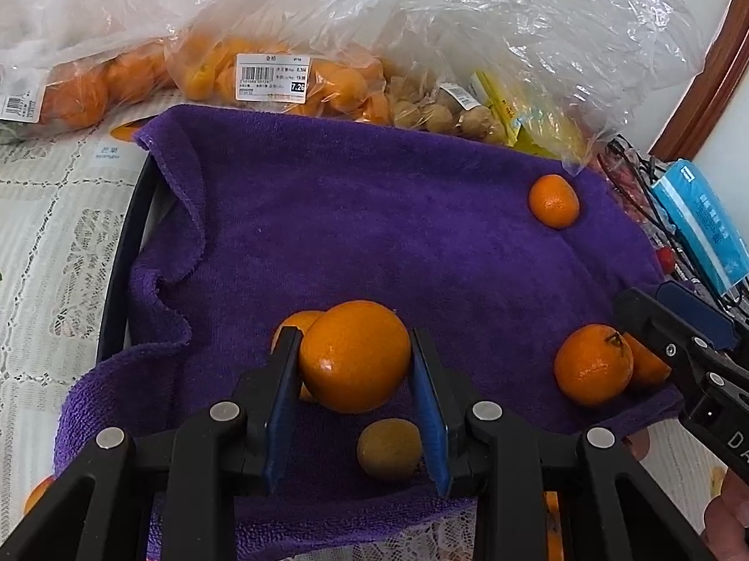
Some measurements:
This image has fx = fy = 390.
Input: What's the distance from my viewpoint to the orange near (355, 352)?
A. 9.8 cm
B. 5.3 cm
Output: A
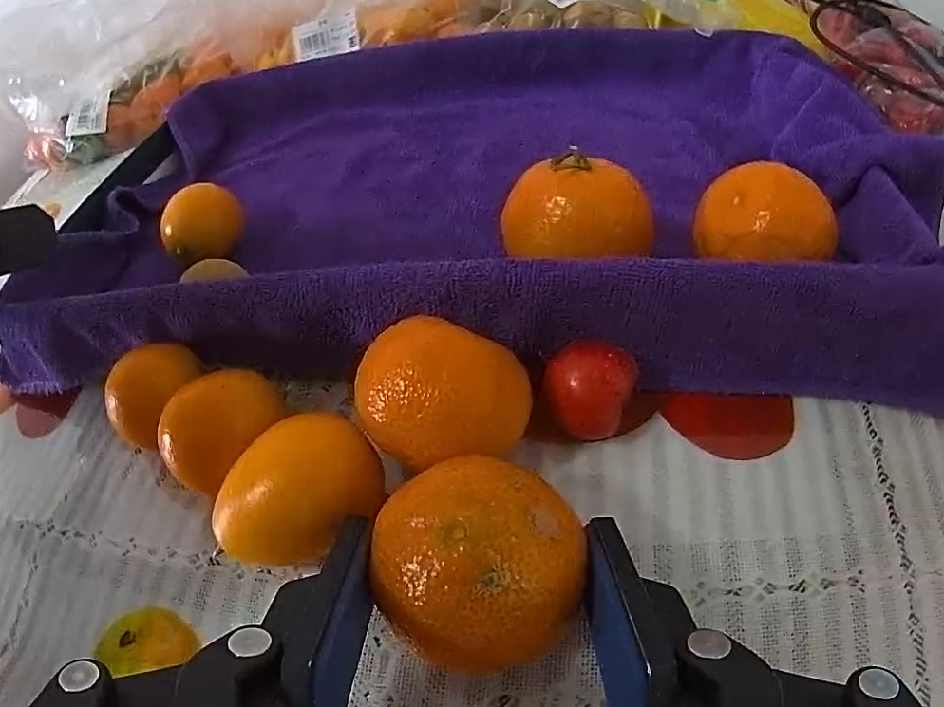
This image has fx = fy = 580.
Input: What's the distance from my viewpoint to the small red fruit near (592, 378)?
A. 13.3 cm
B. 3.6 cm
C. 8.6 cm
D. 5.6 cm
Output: A
